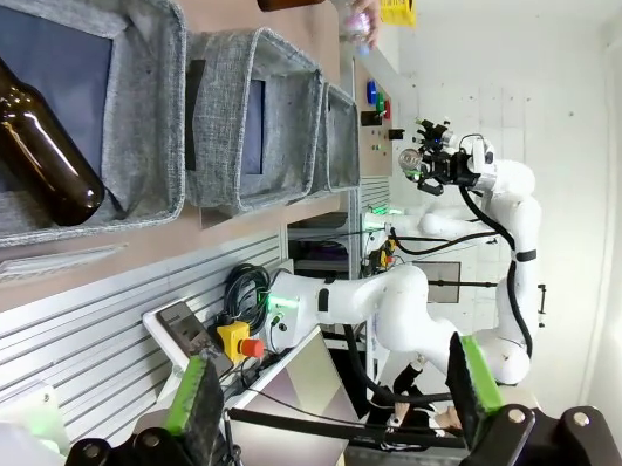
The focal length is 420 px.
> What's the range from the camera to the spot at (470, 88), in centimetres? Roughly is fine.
about 322 cm
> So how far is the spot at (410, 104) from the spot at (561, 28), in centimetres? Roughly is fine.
about 153 cm
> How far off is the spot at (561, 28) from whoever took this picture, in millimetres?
about 2851 mm
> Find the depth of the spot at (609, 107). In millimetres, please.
about 2795 mm
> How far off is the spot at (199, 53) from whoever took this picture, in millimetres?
about 450 mm
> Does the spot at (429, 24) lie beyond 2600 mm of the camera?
yep
